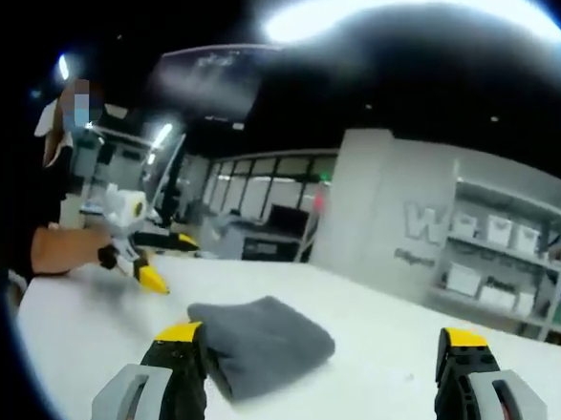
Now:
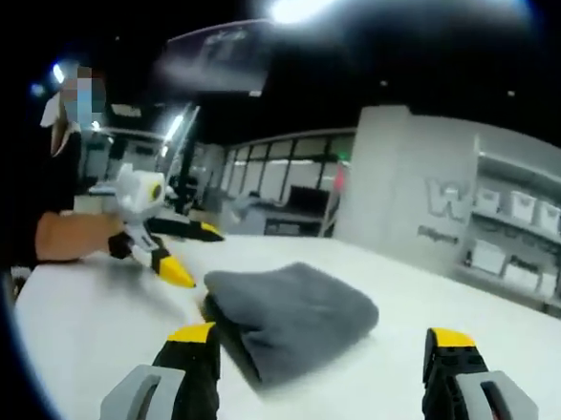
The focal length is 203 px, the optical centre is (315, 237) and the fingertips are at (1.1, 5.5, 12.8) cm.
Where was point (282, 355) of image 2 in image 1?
[251, 377]
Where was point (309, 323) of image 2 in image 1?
[273, 352]
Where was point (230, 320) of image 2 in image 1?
[208, 345]
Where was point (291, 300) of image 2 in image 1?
[261, 331]
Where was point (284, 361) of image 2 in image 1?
[253, 381]
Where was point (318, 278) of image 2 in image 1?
[285, 312]
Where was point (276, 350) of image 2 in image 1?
[246, 374]
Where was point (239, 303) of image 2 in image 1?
[215, 332]
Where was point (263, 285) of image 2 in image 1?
[236, 317]
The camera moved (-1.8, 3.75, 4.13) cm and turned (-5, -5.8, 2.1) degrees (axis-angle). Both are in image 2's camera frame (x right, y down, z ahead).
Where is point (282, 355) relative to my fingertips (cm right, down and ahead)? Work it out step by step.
Same point in image 1: (251, 377)
Lens distortion: too large to triangulate
Depth: about 15.1 cm
Right of the camera: about -2.9 cm
Down from the camera: about 10.2 cm
From the fingertips = (right, down, depth) - fingertips = (-2.9, 10.2, 15.1) - (1.1, 5.5, 12.8) = (-4.0, 4.7, 2.3) cm
Between the fingers? no
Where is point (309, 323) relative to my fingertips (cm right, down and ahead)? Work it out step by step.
Same point in image 1: (273, 352)
Lens distortion: too large to triangulate
Depth: about 19.8 cm
Right of the camera: about -0.7 cm
Down from the camera: about 9.0 cm
From the fingertips = (right, down, depth) - fingertips = (-0.7, 9.0, 19.8) - (1.1, 5.5, 12.8) = (-1.8, 3.5, 7.0) cm
Between the fingers? no
